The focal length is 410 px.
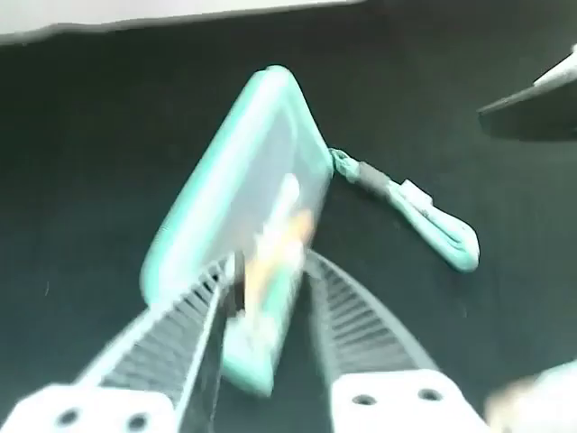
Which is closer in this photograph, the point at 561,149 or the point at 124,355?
the point at 124,355

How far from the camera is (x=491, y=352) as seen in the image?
309 mm

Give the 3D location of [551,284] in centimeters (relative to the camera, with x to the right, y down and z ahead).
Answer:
(21.5, 5.8, 32.4)

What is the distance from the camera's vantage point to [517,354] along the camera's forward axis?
30.2cm

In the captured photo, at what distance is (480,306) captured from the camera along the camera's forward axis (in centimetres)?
33.3

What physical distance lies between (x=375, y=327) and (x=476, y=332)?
26.8cm

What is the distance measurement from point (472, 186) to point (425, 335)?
16.4cm

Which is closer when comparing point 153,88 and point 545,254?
point 545,254

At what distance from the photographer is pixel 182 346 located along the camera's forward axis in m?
0.09

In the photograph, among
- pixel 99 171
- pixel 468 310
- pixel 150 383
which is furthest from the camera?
pixel 99 171

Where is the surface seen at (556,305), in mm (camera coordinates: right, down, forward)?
(212, 72, 313)

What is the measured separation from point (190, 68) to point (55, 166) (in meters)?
0.19

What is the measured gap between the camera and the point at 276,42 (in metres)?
0.53

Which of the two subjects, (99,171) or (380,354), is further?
(99,171)

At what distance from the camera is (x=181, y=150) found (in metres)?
0.46

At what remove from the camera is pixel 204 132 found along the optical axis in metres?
0.47

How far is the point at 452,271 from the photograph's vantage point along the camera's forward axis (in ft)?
1.18

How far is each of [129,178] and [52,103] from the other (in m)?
0.13

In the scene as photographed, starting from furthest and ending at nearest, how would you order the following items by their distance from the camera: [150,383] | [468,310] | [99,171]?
[99,171] → [468,310] → [150,383]

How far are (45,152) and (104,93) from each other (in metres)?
0.10

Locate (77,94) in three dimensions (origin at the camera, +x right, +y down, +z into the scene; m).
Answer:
(-0.236, -0.137, 0.482)

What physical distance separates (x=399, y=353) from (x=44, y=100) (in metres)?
0.51

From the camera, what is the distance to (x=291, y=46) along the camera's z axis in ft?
1.73
